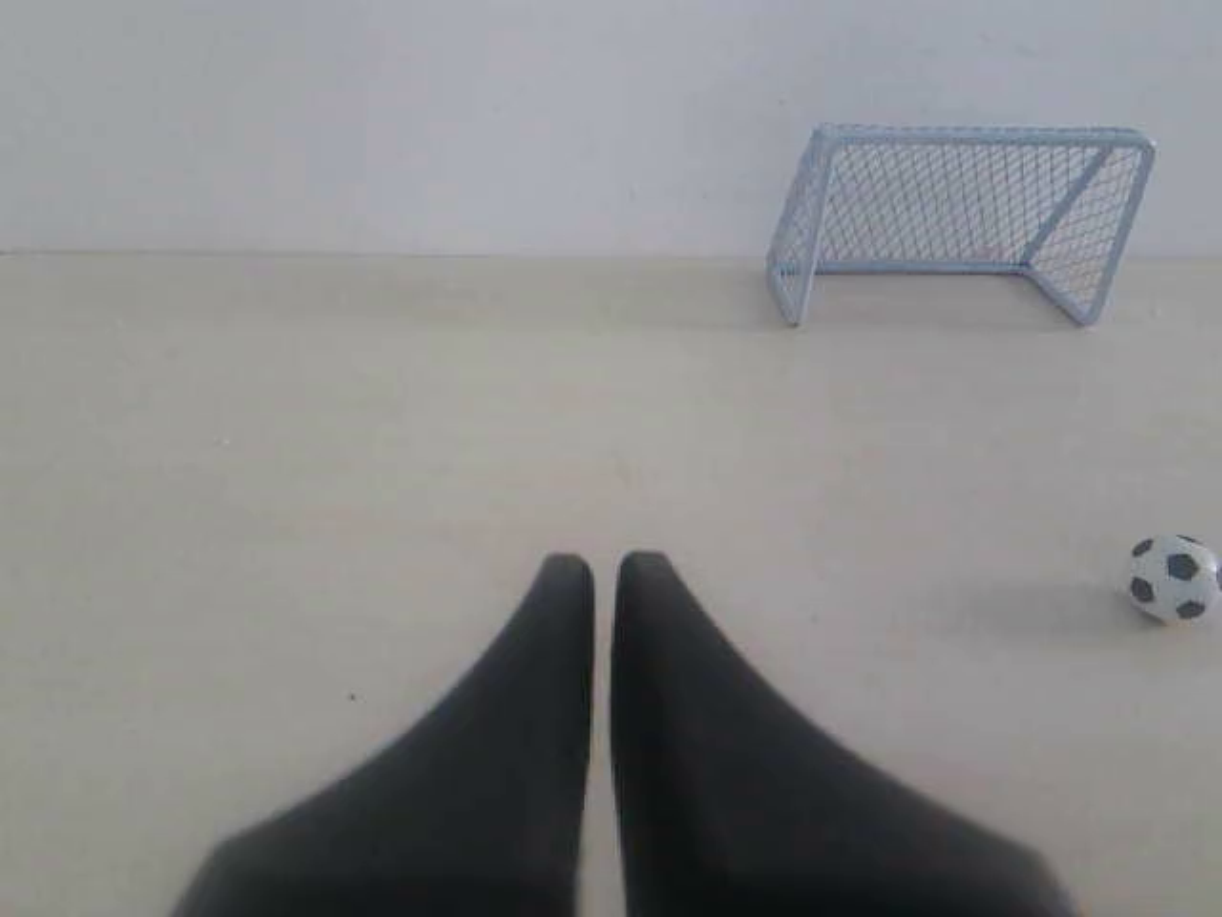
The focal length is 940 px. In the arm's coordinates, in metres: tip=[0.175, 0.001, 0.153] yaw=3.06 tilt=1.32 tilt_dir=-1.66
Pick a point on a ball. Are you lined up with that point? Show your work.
Ball: pixel (1169, 579)
Going straight down, the gripper lands: below the picture
Offset right in the picture ≈ 0.223 m
Offset up in the picture ≈ 0.187 m
Picture right, in the arm's axes = (cos(yaw), sin(yaw)) = (cos(3.06), sin(3.06)) = (-0.997, 0.082)
Picture up, in the arm's axes = (-sin(yaw), cos(yaw)) = (-0.082, -0.997)
Move = offset right · picture right + offset up · picture up = 0.223 · (-0.997, 0.082) + 0.187 · (-0.082, -0.997) = (-0.238, -0.168) m
New position = tip + move = (0.175, 0.001) + (-0.238, -0.168) = (-0.063, -0.167) m
Distance to move = √((-0.238)² + (-0.168)²) = 0.291 m
Lined up (within 0.02 m)? 0.291 ≥ 0.02, so no
